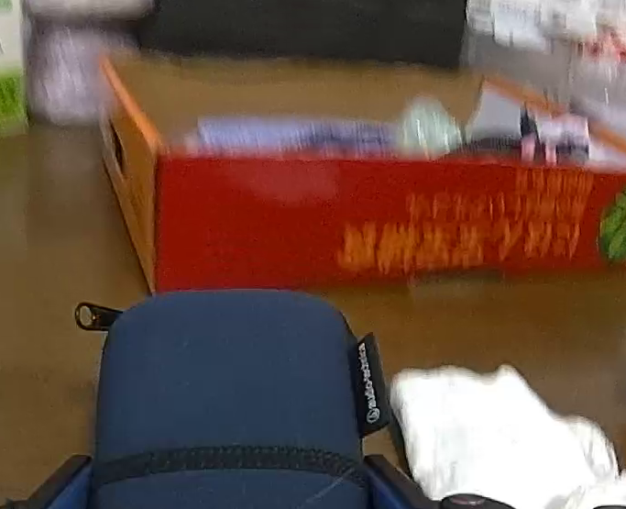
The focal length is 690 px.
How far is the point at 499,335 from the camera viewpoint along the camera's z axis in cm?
31.5

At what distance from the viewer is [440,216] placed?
0.333 m

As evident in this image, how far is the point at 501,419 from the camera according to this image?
0.233 m

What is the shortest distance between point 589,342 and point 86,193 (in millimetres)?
302

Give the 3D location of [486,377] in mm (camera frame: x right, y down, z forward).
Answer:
(74, 51, 282)

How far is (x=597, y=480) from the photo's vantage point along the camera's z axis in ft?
0.681

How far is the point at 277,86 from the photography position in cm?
50.9

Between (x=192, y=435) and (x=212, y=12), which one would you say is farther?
(x=212, y=12)

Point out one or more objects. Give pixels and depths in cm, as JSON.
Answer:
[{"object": "red cardboard box", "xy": [402, 223], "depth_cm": 32.5}, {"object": "navy blue zip pouch", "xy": [228, 415], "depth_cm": 13.7}]

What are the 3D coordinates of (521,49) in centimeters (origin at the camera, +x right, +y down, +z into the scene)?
(18.7, -18.2, 57.1)

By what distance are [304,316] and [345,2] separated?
43.4cm

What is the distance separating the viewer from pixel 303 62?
55.3 cm

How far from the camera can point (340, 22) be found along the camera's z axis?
54.4 centimetres

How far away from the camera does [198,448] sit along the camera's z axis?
5.09 inches

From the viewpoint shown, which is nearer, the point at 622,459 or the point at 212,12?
the point at 622,459

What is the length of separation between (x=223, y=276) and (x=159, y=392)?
0.163 metres

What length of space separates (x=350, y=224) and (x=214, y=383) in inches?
7.08

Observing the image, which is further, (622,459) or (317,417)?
(622,459)
